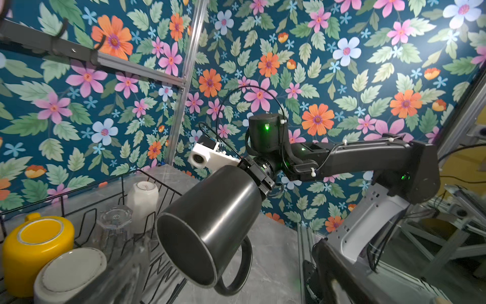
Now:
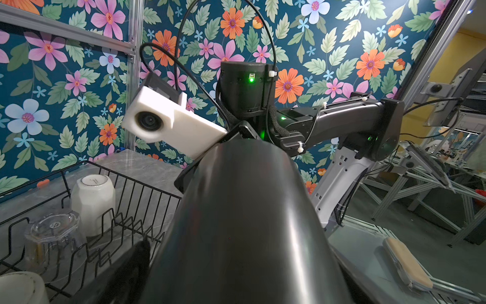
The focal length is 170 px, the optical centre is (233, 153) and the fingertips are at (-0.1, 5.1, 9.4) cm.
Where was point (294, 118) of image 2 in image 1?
[312, 150]
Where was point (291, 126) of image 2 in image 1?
[307, 155]
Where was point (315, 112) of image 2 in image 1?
[332, 147]
